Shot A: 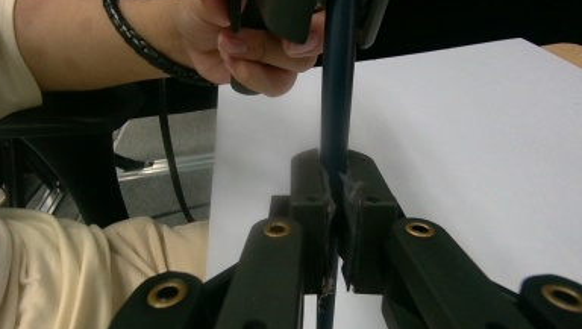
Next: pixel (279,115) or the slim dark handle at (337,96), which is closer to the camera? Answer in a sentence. Of pixel (279,115) and the slim dark handle at (337,96), the camera is closer to the slim dark handle at (337,96).
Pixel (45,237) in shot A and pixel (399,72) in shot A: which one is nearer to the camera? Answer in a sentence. Looking at pixel (45,237) in shot A and pixel (399,72) in shot A, the camera sits closer to pixel (45,237) in shot A.
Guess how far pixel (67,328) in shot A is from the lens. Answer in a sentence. From where the picture was taken, pixel (67,328) in shot A is about 22 cm away.
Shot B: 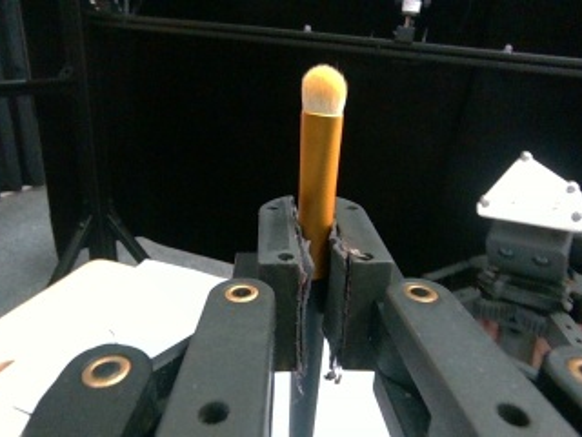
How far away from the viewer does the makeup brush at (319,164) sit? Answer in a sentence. Seen from the camera, the makeup brush at (319,164) lies at a depth of 9 cm.
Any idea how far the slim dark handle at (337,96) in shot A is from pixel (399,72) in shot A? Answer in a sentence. As the crow flies, the slim dark handle at (337,96) in shot A to pixel (399,72) in shot A is 45 cm.
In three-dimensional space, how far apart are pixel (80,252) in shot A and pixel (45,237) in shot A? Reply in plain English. Straight-line distance, pixel (80,252) in shot A to pixel (45,237) in shot A: 3 cm.
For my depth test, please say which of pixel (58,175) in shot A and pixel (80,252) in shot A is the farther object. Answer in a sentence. As for pixel (58,175) in shot A and pixel (80,252) in shot A, the farther away is pixel (58,175) in shot A.
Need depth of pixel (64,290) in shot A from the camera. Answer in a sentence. The distance between the lens and pixel (64,290) in shot A is 24 cm.
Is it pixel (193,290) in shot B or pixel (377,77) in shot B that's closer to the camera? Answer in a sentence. Checking pixel (193,290) in shot B against pixel (377,77) in shot B, the one with less depth is pixel (193,290) in shot B.
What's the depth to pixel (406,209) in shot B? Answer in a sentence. Pixel (406,209) in shot B lies at roughly 126 cm from the camera.
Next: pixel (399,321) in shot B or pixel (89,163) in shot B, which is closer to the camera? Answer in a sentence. Comparing pixel (399,321) in shot B and pixel (89,163) in shot B, the smaller distance from the camera belongs to pixel (399,321) in shot B.
